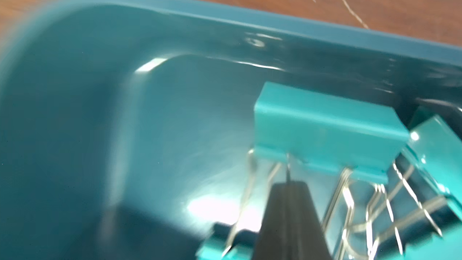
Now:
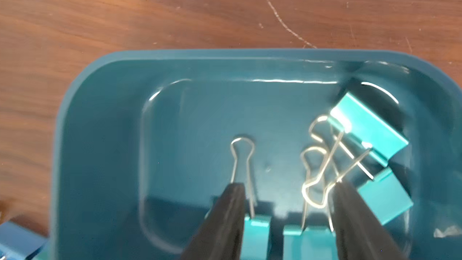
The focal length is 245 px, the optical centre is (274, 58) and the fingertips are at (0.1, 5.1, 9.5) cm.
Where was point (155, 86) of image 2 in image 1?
[149, 53]
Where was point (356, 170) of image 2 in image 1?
[417, 218]
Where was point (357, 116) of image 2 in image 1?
[439, 149]
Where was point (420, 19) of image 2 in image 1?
out of view
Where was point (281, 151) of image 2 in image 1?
[316, 174]
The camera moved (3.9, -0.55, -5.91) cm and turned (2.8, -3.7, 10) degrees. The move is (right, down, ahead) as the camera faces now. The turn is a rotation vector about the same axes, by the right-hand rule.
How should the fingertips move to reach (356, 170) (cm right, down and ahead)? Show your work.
Match in image 1: (417, 218)
Lens distortion: small
With the camera's turn undone = (417, 218) rotated by (-2.8, 3.7, -10) degrees = (473, 212)
Parallax in x = 473 − 356 = 117 px
Pixels from centre = 473 − 274 = 199 px
Depth = (focal length × move right − pixels from centre × move ahead) ÷ parallax = (245 × 3.9 − 199 × (-5.91)) ÷ 117 = (955.5 − (-1176.09)) ÷ 117 = 2131.59 ÷ 117 = 18.2 cm
Right of the camera ≈ 6.1 cm
Down from the camera ≈ 7.9 cm
Offset = (right, down, depth) − fingertips = (6.1, 7.9, 18.2) − (0.1, 5.1, 9.5) = (6.0, 2.8, 8.7) cm
Is that point where the fingertips would close? no
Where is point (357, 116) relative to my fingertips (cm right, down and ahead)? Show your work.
Match in image 1: (439, 149)
Lens distortion: small
With the camera's turn undone = (439, 149) rotated by (-2.8, 3.7, -10) degrees = (482, 134)
Parallax in x = 482 − 357 = 125 px
Pixels from centre = 482 − 274 = 208 px
Depth = (focal length × move right − pixels from centre × move ahead) ÷ parallax = (245 × 3.9 − 208 × (-5.91)) ÷ 125 = (955.5 − (-1229.28)) ÷ 125 = 2184.78 ÷ 125 = 17.5 cm
Right of the camera ≈ 6.0 cm
Down from the camera ≈ 3.9 cm
Offset = (right, down, depth) − fingertips = (6.0, 3.9, 17.5) − (0.1, 5.1, 9.5) = (5.9, -1.2, 8.0) cm
Is that point where the fingertips would close? no
